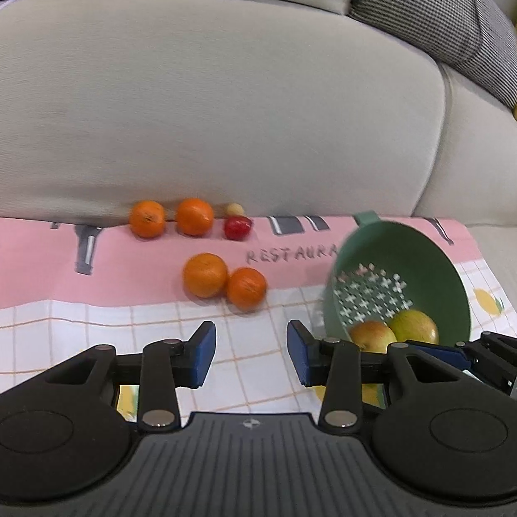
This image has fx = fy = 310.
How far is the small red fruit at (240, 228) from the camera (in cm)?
39.9
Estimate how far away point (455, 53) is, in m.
0.373
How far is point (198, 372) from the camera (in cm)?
9.9
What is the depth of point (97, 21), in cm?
24.2
